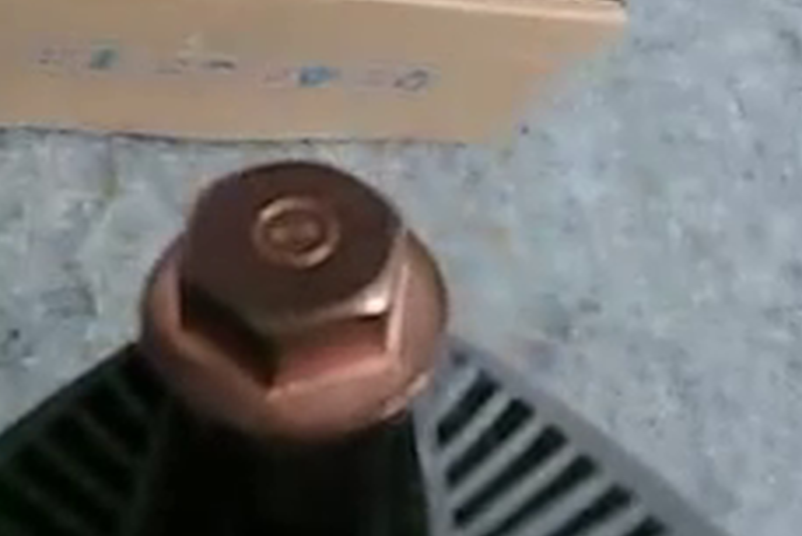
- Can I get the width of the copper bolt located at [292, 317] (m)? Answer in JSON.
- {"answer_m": 0.020}
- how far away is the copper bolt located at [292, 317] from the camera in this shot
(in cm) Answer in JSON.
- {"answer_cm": 10.6}
